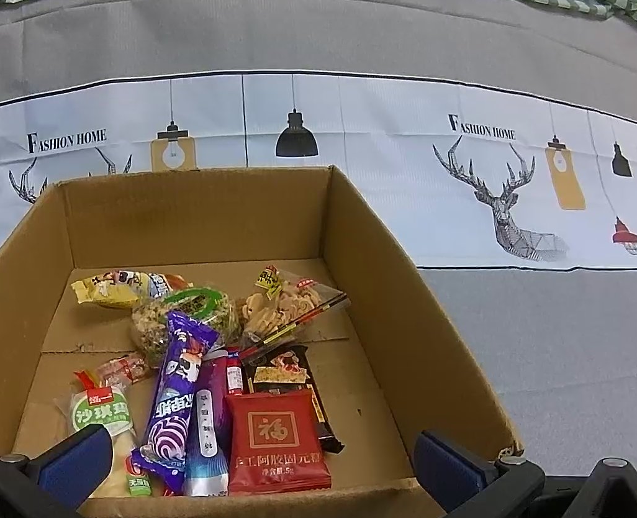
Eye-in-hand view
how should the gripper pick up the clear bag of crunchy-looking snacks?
Grip lightly so the contents don't get crushed
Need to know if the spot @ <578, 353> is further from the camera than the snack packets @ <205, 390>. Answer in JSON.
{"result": true}
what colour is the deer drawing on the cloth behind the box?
Black and grey
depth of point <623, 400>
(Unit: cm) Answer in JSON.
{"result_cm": 36.1}
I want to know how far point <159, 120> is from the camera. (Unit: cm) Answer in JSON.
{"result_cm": 58.8}
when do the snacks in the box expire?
I can't tell the expiry dates from this photo.
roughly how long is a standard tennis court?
A standard tennis court is about 23.8 metres long.
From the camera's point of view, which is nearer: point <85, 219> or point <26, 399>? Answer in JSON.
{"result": "point <26, 399>"}
